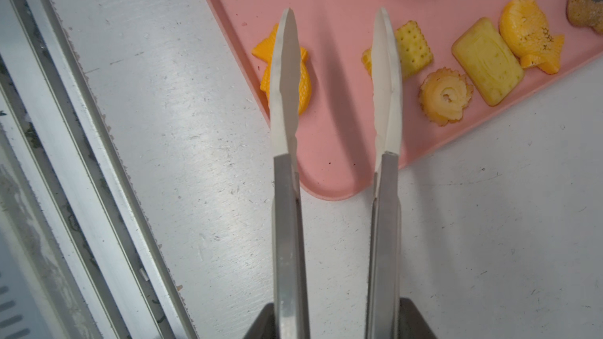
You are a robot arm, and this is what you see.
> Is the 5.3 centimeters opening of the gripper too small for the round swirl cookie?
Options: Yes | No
No
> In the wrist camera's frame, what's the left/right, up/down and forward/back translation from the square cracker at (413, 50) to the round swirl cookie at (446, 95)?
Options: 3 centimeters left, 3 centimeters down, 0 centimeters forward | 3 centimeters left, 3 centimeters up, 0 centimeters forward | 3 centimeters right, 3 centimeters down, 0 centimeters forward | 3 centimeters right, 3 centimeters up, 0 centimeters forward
3 centimeters right, 3 centimeters down, 0 centimeters forward
